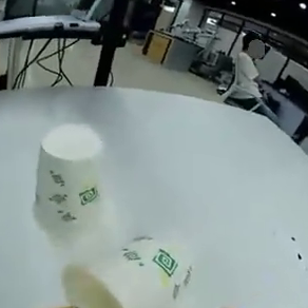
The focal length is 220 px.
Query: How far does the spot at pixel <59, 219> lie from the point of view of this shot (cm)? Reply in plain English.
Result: In camera coordinates, the spot at pixel <59, 219> has a depth of 17.5 centimeters.
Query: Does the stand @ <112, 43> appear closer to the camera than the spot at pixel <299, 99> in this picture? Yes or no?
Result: Yes
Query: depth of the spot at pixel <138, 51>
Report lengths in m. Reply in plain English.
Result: In this image, the depth of the spot at pixel <138, 51> is roughly 5.239 meters.
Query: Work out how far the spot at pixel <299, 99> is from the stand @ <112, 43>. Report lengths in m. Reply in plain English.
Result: The actual distance between the spot at pixel <299, 99> and the stand @ <112, 43> is close to 3.761 meters.
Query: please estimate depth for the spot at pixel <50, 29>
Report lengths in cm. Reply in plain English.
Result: The spot at pixel <50, 29> appears at a camera distance of 30.2 centimeters.
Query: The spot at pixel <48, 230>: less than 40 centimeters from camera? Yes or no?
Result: Yes
